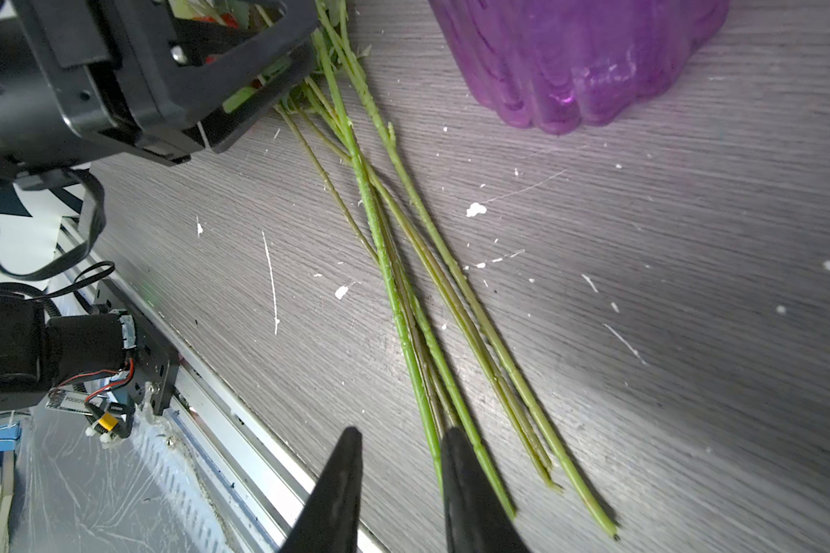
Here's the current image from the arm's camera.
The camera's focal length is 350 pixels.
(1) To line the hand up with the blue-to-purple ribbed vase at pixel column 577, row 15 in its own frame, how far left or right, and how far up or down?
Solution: right 5.2 cm, up 9.7 cm
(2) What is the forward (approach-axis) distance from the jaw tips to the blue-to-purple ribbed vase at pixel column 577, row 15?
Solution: 5.7 cm
